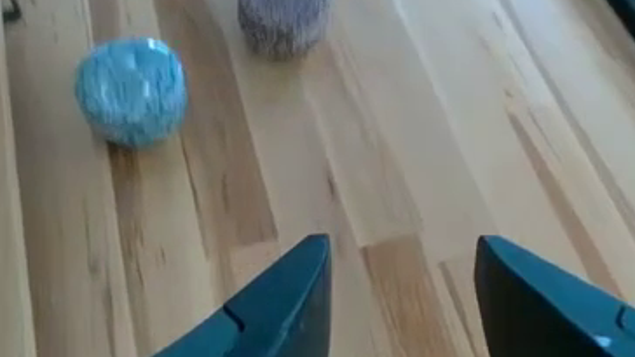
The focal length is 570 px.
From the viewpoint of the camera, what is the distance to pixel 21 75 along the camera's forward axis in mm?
384

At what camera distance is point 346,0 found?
0.437 m

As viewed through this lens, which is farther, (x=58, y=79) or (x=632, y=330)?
(x=58, y=79)

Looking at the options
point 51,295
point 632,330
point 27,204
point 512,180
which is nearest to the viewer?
point 632,330

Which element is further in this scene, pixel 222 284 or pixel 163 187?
pixel 163 187

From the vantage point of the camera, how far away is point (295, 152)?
0.372 metres

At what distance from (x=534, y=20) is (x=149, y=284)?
35.1cm

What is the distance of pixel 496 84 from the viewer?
0.410m

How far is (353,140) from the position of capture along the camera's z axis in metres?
0.379

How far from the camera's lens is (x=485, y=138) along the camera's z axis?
0.387 m

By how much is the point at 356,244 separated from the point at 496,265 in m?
0.255

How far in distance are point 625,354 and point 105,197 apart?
33.0cm

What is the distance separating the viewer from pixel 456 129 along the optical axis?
0.388 m

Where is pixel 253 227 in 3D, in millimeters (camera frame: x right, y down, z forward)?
(-38, 29, 346)

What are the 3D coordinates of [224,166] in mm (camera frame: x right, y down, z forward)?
(-58, -8, 363)

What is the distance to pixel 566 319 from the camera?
69mm

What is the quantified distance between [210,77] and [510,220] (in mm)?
224

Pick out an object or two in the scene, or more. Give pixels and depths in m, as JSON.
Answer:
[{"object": "purple holder", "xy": [283, 11], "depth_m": 0.375}]
